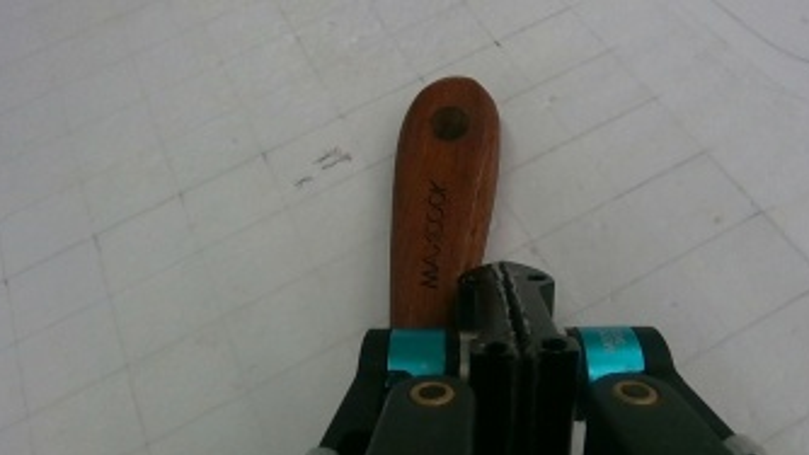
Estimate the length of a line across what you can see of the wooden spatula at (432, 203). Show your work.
Real size ≈ 1.9 cm
Edge pixels: (394, 200), (491, 208)
Size in the image = √((491 - 394)² + (208 - 200)²) = 97 px
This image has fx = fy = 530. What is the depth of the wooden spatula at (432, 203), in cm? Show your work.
Depth = focal length × real size / size in the image = 530 × 1.9 / 97 = 10.4 cm
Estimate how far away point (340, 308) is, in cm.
11.8
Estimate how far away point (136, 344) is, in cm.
12.1
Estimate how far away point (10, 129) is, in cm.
15.3
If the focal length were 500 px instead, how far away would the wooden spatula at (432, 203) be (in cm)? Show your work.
Depth = focal length × real size / size in the image = 500 × 1.9 / 97 = 9.8 cm
